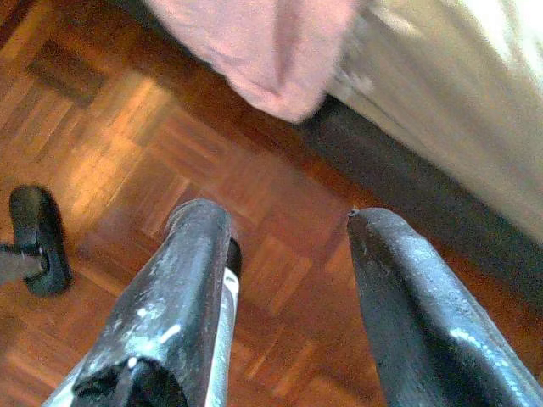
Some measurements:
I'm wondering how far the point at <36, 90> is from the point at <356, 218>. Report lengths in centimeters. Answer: 72.5 cm
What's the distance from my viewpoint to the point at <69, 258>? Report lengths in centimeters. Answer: 63.8 cm
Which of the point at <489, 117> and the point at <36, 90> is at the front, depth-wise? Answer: The point at <489, 117>
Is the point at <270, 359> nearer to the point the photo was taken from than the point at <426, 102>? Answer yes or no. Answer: No
